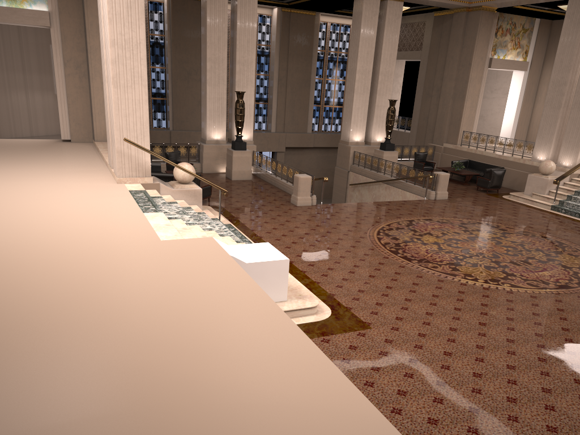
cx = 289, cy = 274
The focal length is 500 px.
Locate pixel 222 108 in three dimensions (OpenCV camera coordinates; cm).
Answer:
(-234, -575, 1726)

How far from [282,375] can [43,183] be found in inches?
325

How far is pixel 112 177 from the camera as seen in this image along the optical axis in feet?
36.7

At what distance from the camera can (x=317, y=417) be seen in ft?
11.9

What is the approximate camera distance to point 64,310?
4975 millimetres

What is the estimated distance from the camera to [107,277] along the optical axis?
19.0 feet

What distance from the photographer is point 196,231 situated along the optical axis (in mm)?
8629

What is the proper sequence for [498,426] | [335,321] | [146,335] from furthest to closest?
1. [335,321]
2. [498,426]
3. [146,335]

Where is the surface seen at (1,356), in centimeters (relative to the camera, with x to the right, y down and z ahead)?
(-238, 68, 412)

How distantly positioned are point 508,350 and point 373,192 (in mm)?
12383

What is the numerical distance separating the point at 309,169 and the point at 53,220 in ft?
67.7

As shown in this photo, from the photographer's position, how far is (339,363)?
20.3ft

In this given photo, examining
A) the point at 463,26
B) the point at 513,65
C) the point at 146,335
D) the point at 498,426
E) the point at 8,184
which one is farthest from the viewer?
the point at 513,65

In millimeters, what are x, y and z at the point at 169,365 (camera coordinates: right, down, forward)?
(-1009, 753, 4162)

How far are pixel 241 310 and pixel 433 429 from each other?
2.33 m

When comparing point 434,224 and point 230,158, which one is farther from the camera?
point 230,158

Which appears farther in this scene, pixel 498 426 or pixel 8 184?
pixel 8 184

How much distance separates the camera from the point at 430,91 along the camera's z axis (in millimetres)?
22336

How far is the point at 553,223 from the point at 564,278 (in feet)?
15.8

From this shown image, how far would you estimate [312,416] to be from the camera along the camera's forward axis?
3643mm

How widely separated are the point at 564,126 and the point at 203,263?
15.5 metres

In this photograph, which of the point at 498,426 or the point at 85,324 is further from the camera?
the point at 498,426

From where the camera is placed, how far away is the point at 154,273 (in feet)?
19.7
